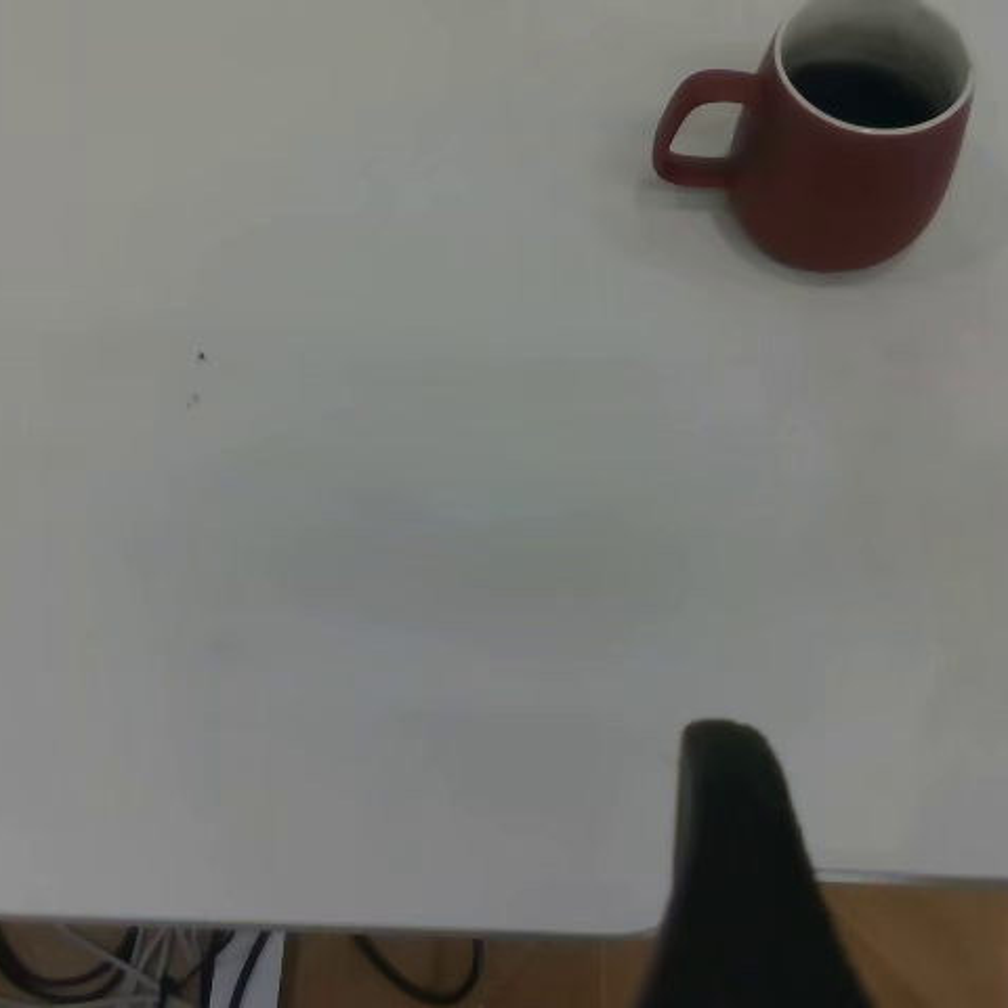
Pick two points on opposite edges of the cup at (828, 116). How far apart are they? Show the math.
Real span ≈ 9.2 cm
Opposite edges: (760, 67), (942, 198)
Apparent span = √((942 - 760)² + (198 - 67)²) = 224 px
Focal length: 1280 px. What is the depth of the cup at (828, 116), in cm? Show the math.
Distance from the camera = focal length × real span / apparent span = 1280 × 9.2 / 224 = 52.6 cm
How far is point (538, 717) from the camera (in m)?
0.48
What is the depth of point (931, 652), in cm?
48.5
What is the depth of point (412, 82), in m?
0.61
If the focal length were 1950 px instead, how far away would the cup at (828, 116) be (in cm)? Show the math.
Distance from the camera = focal length × real span / apparent span = 1950 × 9.2 / 224 = 80.1 cm
